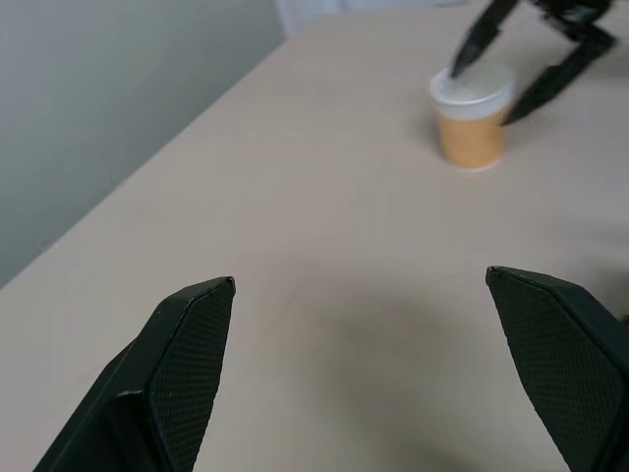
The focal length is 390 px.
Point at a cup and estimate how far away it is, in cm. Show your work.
Position in the image: (473, 102)
Endpoints: (437, 116), (505, 116)
Size in pixels = 505 - 437 = 68 px
Physical size ≈ 5.8 cm
Distance from the camera = focal length * physical size / size in pixels = 390 * 5.8 / 68 = 33.3 cm
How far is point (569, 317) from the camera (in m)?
0.069
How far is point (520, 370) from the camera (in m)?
0.088
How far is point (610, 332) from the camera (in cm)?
6.4
